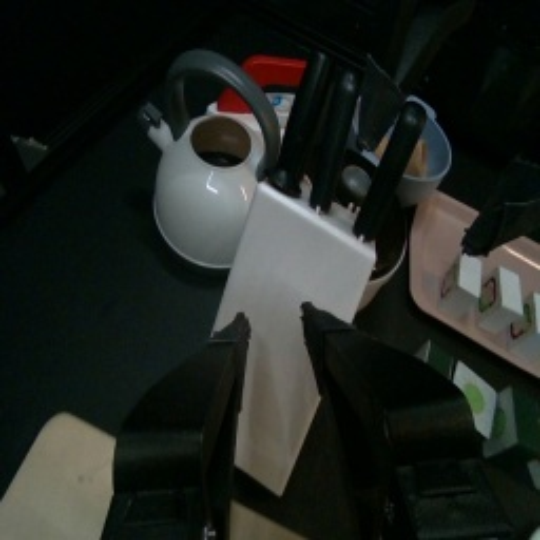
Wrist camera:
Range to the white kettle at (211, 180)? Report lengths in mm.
Around 276 mm
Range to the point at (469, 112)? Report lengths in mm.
Around 459 mm
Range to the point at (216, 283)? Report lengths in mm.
Around 308 mm
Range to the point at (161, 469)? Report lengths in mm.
Around 69 mm
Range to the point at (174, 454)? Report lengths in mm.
Around 69 mm
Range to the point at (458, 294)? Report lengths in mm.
Around 309 mm
